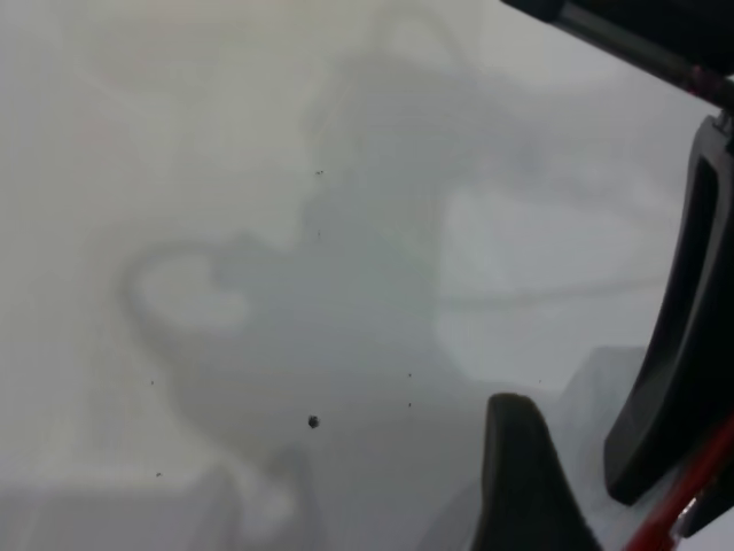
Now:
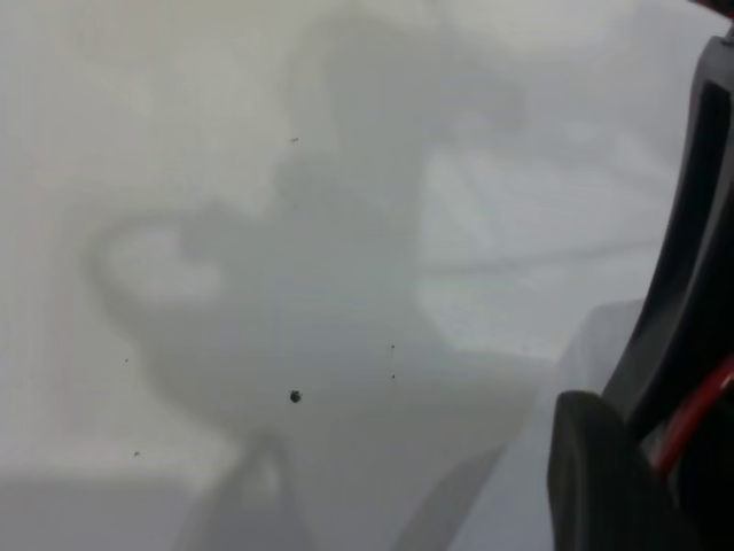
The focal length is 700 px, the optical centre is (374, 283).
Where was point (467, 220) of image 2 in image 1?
[482, 255]
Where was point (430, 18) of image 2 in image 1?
[451, 60]
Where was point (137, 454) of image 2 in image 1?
[158, 474]
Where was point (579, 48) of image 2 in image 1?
[595, 90]
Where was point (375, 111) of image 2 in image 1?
[396, 148]
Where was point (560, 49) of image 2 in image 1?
[576, 91]
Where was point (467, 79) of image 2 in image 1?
[485, 118]
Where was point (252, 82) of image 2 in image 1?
[281, 118]
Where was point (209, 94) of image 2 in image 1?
[240, 130]
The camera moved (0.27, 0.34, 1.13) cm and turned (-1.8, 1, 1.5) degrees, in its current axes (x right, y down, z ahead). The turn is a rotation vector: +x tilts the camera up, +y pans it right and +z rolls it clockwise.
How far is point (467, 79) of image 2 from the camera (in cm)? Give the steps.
Same point in image 1: (485, 118)
Lens distortion: small
With the camera's turn undone = (485, 118) rotated by (1.8, -1, -1.5) degrees = (469, 92)
Shift in y = 92 − 79 = 13 px
Pixels from centre = 92 − 283 = -191 px
Depth = (focal length × move down − pixels from centre × move ahead) ÷ shift = (700 × 0.34 − (-191) × 1.13) ÷ 13 = (238 − (-215.83)) ÷ 13 = 453.83 ÷ 13 = 34.9 cm
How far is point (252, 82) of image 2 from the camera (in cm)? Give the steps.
Same point in image 1: (281, 118)
Lens distortion: small
With the camera's turn undone = (281, 118) rotated by (1.8, -1, -1.5) degrees = (263, 97)
Shift in y = 97 − 82 = 15 px
Pixels from centre = 97 − 283 = -186 px
Depth = (focal length × move down − pixels from centre × move ahead) ÷ shift = (700 × 0.34 − (-186) × 1.13) ÷ 15 = (238 − (-210.18)) ÷ 15 = 448.18 ÷ 15 = 29.9 cm
